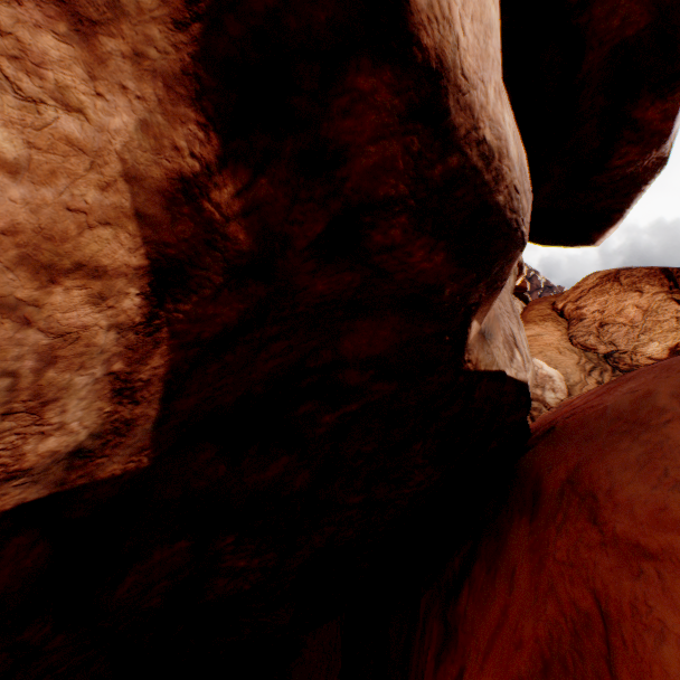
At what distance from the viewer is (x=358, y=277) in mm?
2543

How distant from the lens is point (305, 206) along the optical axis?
6.39 ft

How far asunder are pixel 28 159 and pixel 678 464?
299 centimetres

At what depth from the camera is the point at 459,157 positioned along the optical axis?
210 cm

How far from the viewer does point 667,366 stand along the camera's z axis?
5.05m

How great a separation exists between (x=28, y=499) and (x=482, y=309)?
371cm

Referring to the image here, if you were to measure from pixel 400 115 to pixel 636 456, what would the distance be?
2251 mm

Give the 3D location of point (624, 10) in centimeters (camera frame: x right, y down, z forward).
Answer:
(272, -315, 344)

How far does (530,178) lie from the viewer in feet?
15.2

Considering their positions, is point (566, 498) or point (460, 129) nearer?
point (460, 129)

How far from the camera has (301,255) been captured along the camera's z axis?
2148mm

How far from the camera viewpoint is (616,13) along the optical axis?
343 cm

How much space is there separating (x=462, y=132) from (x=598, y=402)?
5093 mm

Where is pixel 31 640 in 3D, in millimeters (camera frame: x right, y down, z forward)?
(-2379, 2311, 2739)

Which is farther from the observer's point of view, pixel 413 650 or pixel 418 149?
pixel 413 650

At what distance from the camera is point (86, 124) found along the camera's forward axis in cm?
127

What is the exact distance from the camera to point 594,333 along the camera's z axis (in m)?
36.6

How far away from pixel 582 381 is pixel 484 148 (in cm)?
4340

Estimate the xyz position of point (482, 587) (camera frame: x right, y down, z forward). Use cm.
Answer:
(111, 192, 283)

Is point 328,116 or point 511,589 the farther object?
point 511,589

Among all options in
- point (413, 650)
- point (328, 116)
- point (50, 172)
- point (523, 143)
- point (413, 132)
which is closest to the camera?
point (50, 172)

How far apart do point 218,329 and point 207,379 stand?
0.48m

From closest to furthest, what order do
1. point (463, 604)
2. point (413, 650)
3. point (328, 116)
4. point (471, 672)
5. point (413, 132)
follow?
1. point (328, 116)
2. point (413, 132)
3. point (471, 672)
4. point (463, 604)
5. point (413, 650)
